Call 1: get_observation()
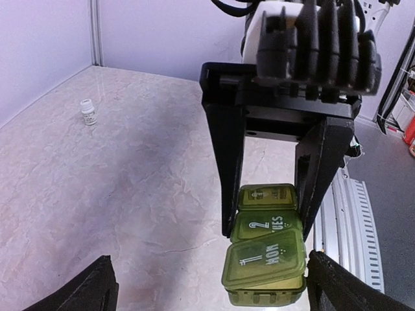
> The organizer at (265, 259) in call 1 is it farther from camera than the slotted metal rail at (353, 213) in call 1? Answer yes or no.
no
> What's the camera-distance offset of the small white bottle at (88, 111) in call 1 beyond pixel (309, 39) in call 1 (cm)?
37.8 centimeters
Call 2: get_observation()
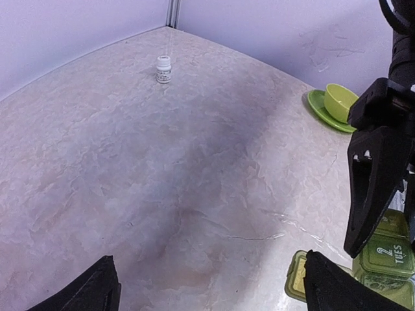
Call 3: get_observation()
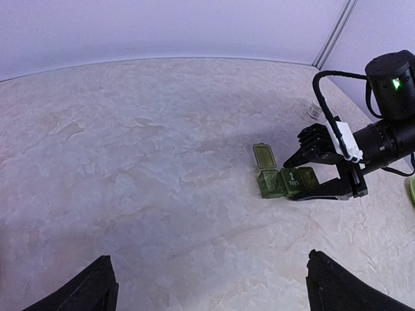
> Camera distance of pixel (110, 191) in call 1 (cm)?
32.7 centimeters
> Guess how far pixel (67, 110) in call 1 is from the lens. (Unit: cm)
47.8 centimeters
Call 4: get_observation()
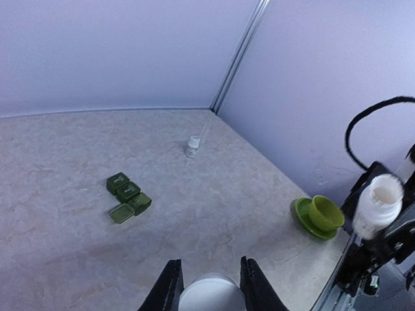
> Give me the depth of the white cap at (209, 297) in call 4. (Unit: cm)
7.8 centimeters
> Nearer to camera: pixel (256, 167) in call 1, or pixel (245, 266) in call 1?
pixel (245, 266) in call 1
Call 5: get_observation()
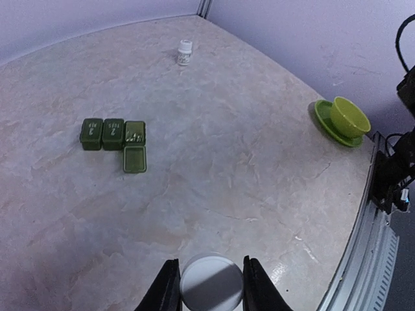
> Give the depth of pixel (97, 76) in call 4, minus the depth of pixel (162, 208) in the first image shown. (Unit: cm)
25.0 centimeters
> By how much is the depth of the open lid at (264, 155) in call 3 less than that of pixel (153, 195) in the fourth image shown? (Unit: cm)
10.7 centimeters
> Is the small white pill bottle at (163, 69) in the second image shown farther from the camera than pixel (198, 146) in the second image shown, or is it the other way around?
the small white pill bottle at (163, 69) in the second image shown
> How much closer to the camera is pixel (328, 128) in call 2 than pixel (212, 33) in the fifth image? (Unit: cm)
18.3 centimeters
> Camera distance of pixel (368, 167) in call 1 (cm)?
43.6 centimeters
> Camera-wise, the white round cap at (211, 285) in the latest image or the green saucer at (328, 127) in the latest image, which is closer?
the white round cap
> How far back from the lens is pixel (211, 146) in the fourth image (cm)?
68.6 centimeters
